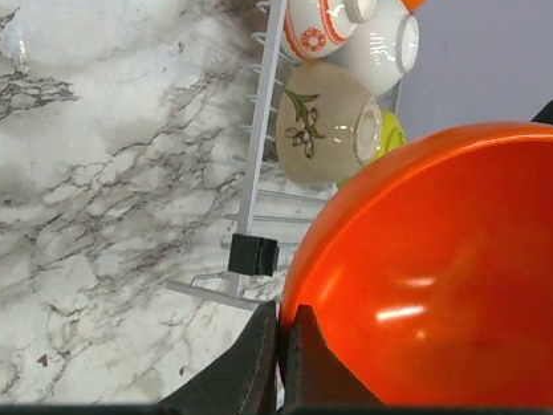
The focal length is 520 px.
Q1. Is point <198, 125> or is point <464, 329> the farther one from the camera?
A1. point <198, 125>

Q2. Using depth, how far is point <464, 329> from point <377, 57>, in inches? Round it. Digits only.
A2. 15

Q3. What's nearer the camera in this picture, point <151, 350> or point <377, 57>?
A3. point <151, 350>

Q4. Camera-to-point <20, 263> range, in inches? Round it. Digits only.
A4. 13

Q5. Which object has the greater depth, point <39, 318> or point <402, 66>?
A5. point <402, 66>

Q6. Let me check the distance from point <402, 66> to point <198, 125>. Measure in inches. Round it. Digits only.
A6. 9

